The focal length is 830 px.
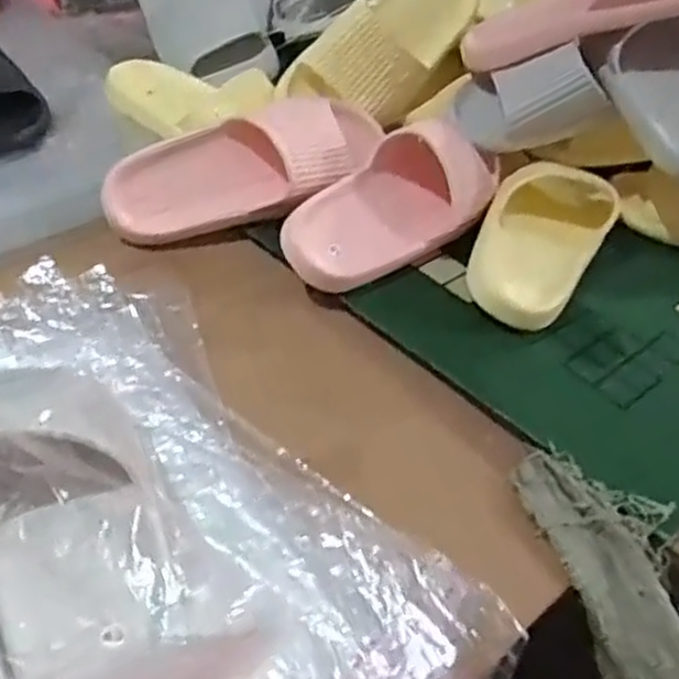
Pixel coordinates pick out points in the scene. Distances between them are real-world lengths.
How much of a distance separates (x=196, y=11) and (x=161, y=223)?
0.37 meters

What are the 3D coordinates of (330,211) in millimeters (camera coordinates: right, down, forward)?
(-8, -110, 708)

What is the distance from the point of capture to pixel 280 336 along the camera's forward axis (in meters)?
0.64

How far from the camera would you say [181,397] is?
58.6cm

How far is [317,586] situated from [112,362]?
0.772ft

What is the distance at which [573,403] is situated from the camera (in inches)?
26.03

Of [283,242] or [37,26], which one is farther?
[37,26]

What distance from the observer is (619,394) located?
639 mm

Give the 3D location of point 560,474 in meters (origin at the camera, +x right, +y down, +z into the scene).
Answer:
(0.153, 0.094, 0.573)

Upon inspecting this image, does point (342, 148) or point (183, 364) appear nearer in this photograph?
point (183, 364)

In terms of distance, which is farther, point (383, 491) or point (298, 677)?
point (383, 491)

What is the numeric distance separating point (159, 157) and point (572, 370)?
0.40m

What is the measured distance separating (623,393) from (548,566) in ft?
0.57

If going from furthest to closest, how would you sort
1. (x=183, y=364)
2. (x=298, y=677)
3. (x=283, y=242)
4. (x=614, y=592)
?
(x=283, y=242) → (x=183, y=364) → (x=614, y=592) → (x=298, y=677)

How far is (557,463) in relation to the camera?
58.0 centimetres

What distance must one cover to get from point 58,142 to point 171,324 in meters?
0.30

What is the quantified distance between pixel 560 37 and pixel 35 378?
0.55m

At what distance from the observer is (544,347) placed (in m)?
0.67

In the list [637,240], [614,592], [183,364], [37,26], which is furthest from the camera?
[37,26]

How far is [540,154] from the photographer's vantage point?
0.88m

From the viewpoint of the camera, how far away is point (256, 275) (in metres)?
0.71

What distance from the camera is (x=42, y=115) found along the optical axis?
860 millimetres

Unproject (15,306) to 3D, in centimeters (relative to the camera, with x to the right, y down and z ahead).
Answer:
(-24.6, -2.5, 62.7)
